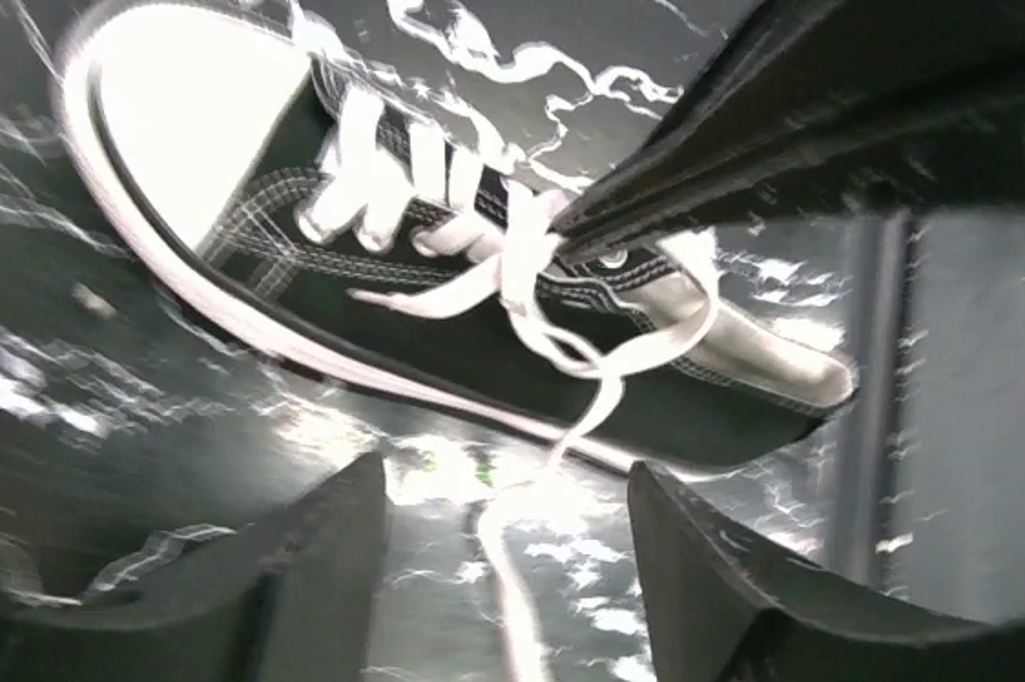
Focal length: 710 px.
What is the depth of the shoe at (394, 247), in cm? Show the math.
Real span ≈ 24.8 cm
Endpoints: (59, 80), (787, 443)
Apparent span = √((787 − 59)² + (443 − 80)²) = 813 px
Depth = focal length × real span ÷ apparent span = 710 × 24.8 ÷ 813 = 21.7 cm
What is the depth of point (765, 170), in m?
0.14
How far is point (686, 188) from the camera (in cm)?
15.3
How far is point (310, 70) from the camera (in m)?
0.21
